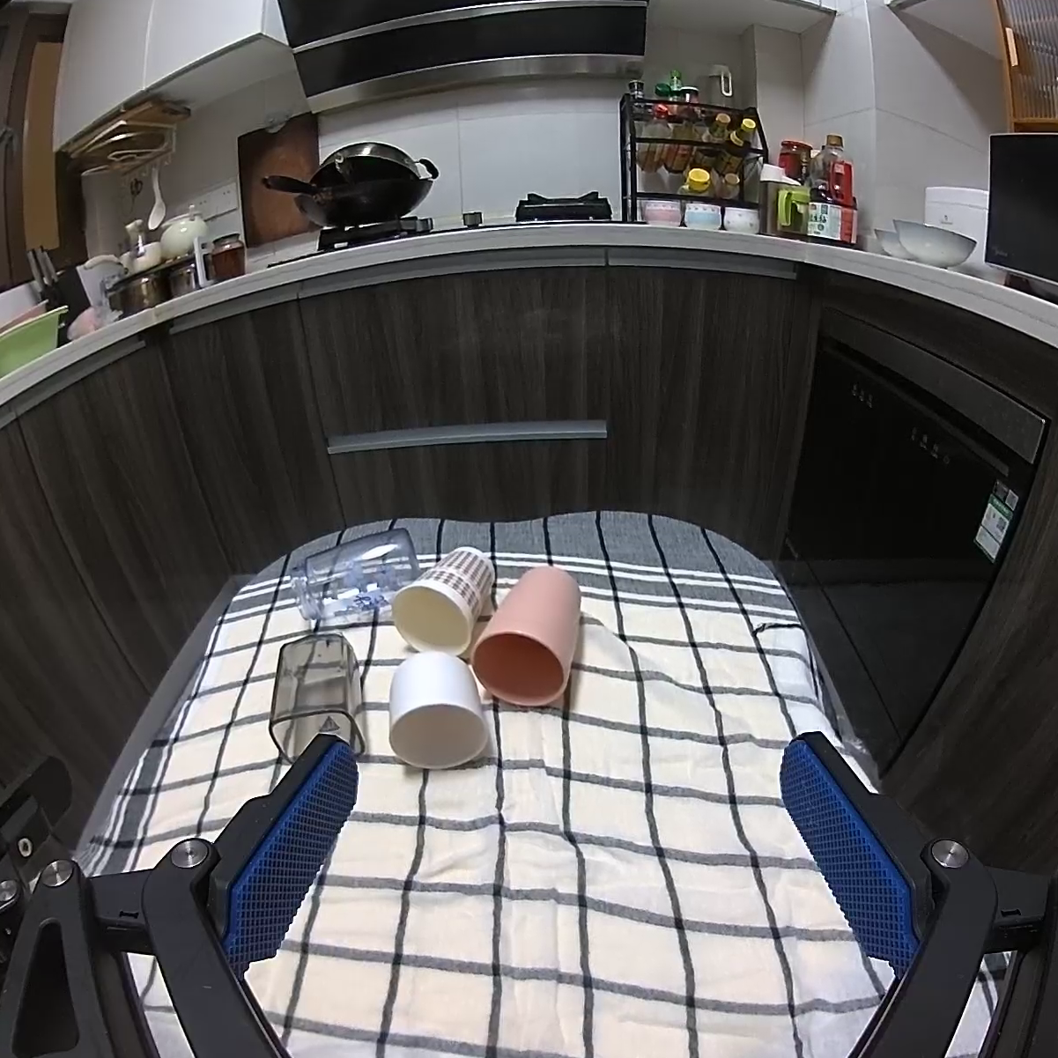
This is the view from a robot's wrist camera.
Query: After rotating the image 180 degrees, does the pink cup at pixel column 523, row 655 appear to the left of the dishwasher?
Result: No
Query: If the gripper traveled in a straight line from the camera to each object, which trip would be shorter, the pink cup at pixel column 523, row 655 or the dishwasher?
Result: The pink cup
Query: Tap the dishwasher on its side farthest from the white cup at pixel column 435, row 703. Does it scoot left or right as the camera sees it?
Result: Left
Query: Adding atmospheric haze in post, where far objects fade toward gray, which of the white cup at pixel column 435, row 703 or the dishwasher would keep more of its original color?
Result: The white cup
